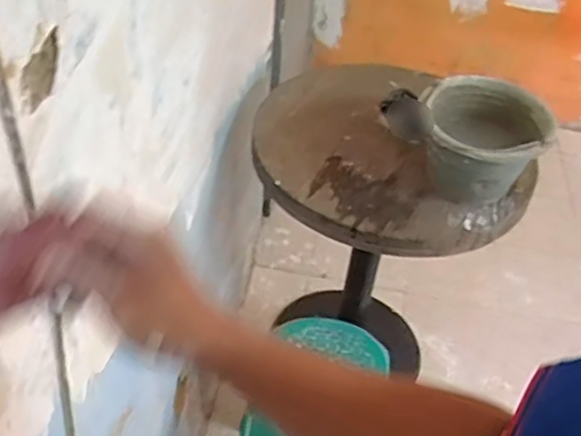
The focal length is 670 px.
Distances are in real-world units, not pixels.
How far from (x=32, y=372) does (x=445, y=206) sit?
0.83 m

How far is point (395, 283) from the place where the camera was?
6.925 ft

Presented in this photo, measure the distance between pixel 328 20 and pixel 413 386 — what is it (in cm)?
254.7

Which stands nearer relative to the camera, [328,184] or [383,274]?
[328,184]

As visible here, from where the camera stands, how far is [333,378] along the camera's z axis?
0.47 metres

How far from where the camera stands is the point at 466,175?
1224mm

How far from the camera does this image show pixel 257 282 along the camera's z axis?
214.9 cm

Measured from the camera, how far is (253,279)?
214.7 centimetres

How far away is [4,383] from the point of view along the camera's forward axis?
0.61 metres

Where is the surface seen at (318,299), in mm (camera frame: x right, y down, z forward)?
(88, 254, 2096)

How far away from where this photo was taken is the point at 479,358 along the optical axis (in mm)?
1997

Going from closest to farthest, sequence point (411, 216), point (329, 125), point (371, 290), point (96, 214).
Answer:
point (96, 214), point (411, 216), point (329, 125), point (371, 290)

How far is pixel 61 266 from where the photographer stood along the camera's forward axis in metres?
0.43

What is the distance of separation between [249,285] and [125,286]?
1.70m

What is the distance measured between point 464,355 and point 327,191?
961 mm

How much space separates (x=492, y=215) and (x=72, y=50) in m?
0.91

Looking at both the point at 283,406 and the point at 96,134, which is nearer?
the point at 283,406

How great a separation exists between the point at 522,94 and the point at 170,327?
107.4cm

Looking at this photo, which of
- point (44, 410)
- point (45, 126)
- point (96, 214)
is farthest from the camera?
point (44, 410)

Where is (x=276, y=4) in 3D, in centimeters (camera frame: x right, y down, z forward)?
(-3.7, -55.9, 175.0)

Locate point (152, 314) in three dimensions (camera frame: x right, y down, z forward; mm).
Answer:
(-92, 64, 450)

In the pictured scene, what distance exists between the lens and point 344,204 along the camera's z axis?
1279mm

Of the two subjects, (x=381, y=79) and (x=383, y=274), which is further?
(x=383, y=274)
